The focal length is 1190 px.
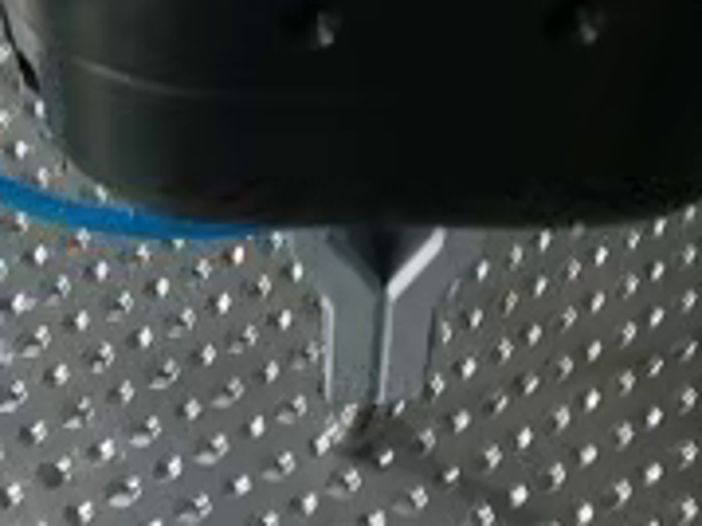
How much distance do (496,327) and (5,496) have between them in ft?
0.530

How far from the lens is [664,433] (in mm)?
374

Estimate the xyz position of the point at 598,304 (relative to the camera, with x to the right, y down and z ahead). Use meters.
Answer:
(0.082, 0.014, 0.401)

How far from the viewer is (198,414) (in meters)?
0.345

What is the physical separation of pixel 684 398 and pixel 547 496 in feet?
0.208

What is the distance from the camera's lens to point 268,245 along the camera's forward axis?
0.390 meters

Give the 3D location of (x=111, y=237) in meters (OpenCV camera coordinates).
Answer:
(-0.077, -0.008, 0.379)

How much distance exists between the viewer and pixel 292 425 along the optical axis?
0.349 metres

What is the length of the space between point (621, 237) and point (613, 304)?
3.0cm

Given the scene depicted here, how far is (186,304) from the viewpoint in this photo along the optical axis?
36.8 centimetres

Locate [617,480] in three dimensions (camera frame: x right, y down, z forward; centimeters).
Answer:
(7.9, 6.5, 36.0)

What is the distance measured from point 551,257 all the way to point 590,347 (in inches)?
1.42

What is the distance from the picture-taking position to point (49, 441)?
33.1 centimetres

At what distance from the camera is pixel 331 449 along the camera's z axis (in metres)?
0.347

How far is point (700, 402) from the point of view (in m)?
0.383

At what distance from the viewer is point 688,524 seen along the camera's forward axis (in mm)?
356
